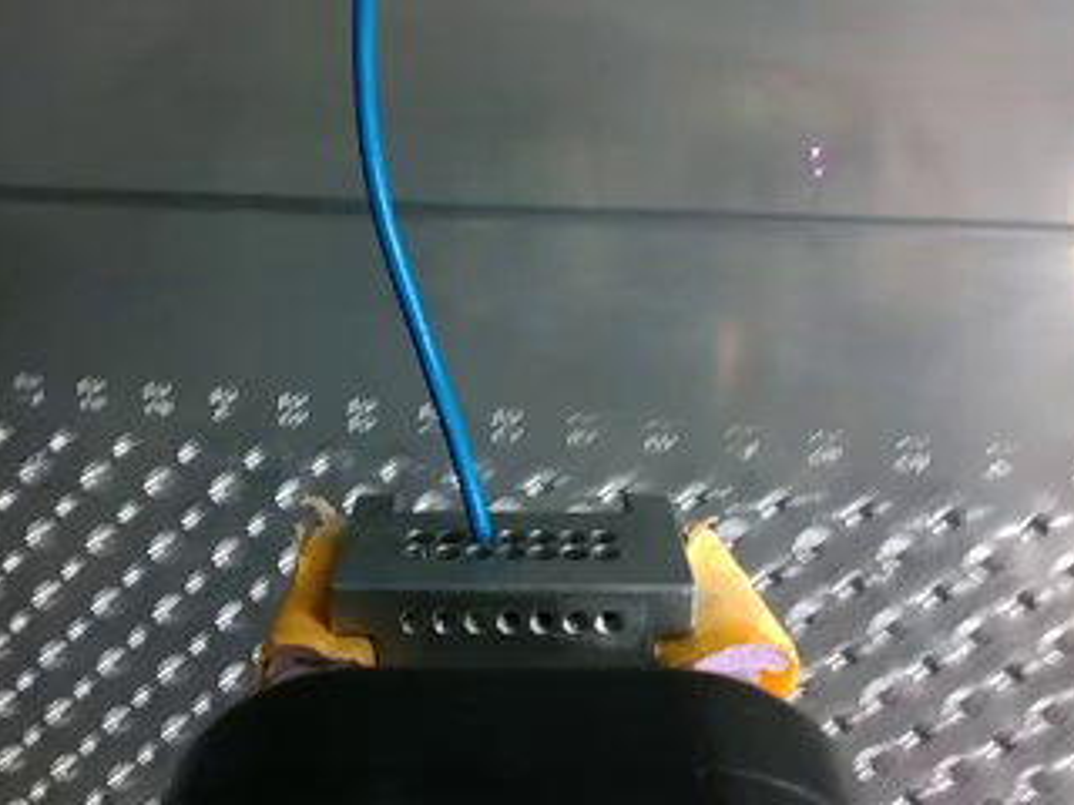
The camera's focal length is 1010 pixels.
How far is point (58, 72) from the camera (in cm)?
26.5
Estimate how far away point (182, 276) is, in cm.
27.3
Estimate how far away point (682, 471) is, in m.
0.258
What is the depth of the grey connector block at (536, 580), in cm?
11.8
